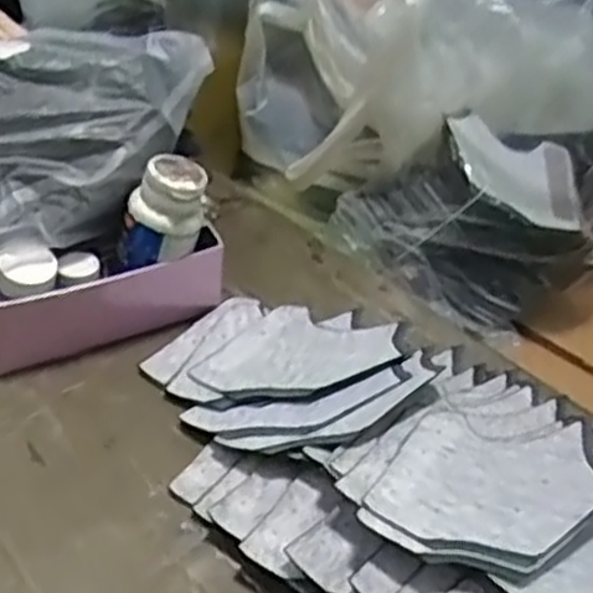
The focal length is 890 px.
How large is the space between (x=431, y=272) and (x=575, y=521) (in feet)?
0.829

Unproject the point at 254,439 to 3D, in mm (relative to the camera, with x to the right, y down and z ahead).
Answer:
(-24, 84, 519)

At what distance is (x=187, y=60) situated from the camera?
0.605 m

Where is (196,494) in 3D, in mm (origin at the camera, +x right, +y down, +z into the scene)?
(-57, 114, 508)

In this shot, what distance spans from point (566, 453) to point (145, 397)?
25.6 centimetres

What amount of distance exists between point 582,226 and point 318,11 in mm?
283

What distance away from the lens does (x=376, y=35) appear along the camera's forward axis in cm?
67.9

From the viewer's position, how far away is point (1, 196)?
21.38 inches

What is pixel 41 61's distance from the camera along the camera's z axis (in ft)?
1.843

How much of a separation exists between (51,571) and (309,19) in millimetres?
500

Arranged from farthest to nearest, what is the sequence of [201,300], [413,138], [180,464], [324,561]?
[413,138] → [201,300] → [180,464] → [324,561]

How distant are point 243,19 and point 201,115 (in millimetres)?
98

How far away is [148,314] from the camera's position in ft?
2.046

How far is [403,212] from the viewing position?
2.313 ft

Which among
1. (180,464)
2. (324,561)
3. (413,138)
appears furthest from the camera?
(413,138)

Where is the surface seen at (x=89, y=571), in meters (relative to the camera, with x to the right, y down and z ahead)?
(-0.110, 0.146, 0.467)

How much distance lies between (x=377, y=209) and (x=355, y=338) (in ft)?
0.473

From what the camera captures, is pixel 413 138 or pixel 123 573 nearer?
pixel 123 573

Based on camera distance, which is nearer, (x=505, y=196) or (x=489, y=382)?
(x=489, y=382)

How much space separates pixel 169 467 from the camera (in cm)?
52.4

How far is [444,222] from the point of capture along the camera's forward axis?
0.682 meters

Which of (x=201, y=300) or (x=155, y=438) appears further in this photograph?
(x=201, y=300)

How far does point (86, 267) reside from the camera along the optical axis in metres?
0.574
